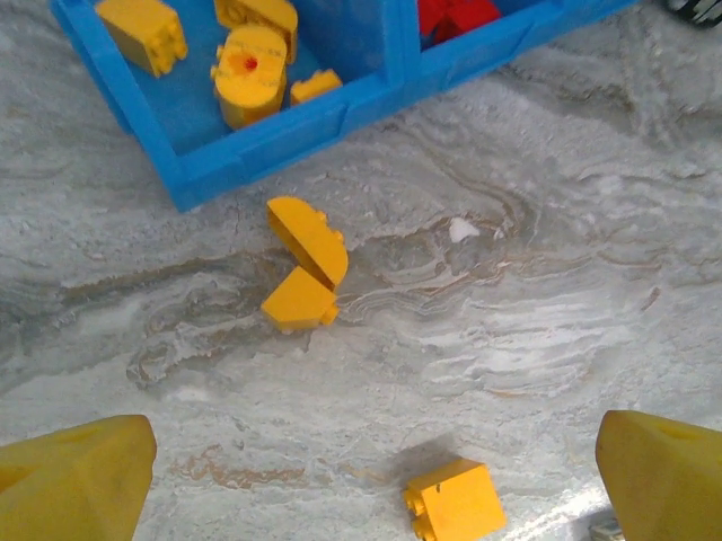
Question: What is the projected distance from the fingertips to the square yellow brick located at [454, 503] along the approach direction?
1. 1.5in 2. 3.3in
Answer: 2

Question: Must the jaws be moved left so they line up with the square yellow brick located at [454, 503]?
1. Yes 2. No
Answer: 2

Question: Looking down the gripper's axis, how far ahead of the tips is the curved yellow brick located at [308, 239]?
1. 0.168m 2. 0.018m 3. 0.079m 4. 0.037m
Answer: 1

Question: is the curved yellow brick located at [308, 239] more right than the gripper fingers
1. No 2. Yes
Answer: 1

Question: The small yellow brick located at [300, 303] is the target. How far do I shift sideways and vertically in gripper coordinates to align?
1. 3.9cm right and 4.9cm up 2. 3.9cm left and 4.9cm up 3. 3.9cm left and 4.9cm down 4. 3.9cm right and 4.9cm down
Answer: 3

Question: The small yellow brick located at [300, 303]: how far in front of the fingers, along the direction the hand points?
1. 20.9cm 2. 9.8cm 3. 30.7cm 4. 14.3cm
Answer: 4

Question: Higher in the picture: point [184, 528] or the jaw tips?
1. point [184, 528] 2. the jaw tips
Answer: 2

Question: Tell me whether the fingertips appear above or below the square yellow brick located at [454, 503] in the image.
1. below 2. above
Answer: 2

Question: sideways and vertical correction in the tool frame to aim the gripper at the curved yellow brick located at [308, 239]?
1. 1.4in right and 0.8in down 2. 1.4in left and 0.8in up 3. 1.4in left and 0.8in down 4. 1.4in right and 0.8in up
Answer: 3

